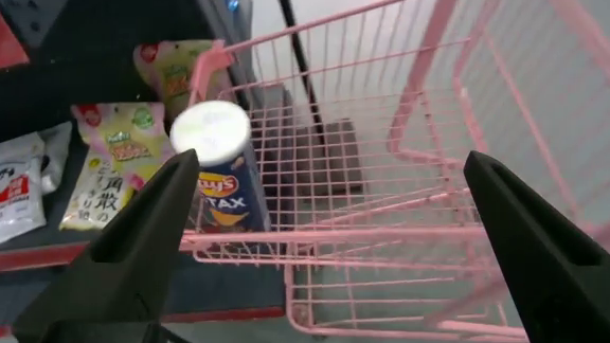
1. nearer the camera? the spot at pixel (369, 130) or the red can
can't see any red can
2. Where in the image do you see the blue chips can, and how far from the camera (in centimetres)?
(220, 179), 32.0 centimetres
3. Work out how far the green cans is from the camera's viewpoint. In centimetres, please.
can't see any green cans
